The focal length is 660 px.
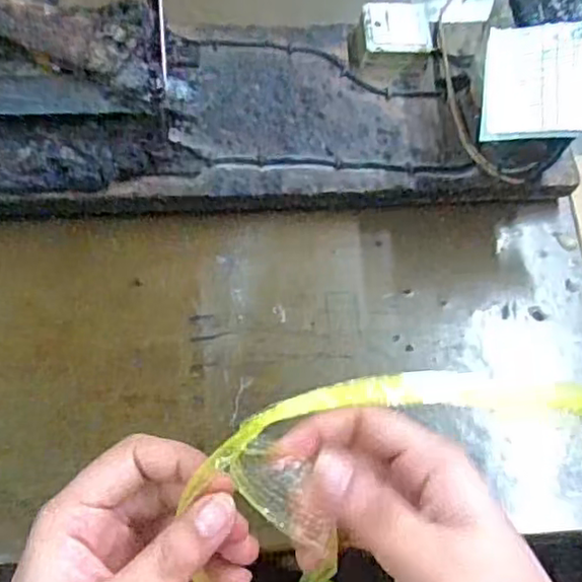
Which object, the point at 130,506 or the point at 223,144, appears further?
the point at 223,144

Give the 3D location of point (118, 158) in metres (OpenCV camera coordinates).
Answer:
(-0.107, -0.082, 0.413)

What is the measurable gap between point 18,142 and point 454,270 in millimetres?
292

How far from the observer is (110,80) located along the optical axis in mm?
397

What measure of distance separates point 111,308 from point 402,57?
25.9 centimetres

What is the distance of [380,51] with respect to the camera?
459 mm

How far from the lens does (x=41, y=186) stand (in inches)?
16.21

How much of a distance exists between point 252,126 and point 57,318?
179 mm

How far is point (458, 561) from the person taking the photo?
0.718 feet

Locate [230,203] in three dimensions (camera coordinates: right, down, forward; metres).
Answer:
(-0.039, -0.057, 0.429)

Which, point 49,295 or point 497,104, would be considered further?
point 49,295

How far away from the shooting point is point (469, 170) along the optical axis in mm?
443

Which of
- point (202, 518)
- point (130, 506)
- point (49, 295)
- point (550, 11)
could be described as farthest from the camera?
point (49, 295)

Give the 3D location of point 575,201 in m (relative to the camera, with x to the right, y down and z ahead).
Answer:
(0.199, -0.063, 0.465)

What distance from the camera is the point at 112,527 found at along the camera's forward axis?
9.82 inches

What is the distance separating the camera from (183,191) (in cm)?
42.4

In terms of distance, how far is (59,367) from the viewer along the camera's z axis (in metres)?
0.397

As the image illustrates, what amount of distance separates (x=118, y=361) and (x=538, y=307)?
0.877 ft

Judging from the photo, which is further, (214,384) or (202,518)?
(214,384)

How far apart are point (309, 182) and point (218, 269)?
8.2 cm

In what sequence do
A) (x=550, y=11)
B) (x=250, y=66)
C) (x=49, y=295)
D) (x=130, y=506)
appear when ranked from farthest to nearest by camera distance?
(x=250, y=66) → (x=49, y=295) → (x=550, y=11) → (x=130, y=506)

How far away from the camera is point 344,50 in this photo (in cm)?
47.9

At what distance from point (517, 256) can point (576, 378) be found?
0.090m
